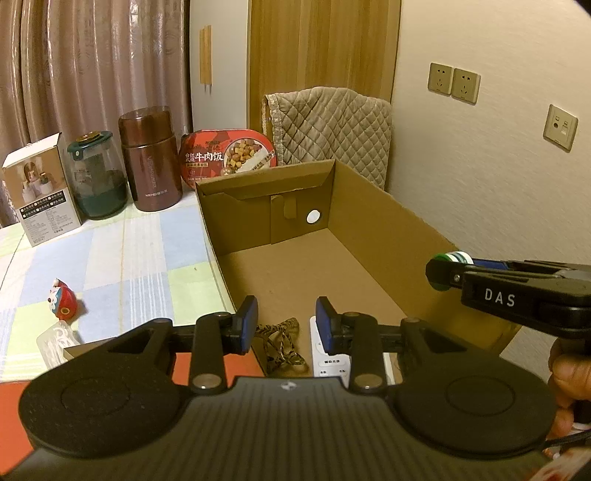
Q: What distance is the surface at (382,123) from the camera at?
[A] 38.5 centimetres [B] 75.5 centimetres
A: B
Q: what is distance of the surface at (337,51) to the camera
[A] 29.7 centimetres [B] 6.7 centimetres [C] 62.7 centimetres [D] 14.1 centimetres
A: C
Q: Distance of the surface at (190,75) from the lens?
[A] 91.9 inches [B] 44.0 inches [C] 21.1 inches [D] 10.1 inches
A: B
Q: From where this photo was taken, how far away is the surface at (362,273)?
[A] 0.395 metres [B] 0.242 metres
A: A
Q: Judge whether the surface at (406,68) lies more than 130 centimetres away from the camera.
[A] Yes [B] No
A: B
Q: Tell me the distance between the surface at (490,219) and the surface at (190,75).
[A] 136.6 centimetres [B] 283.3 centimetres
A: A
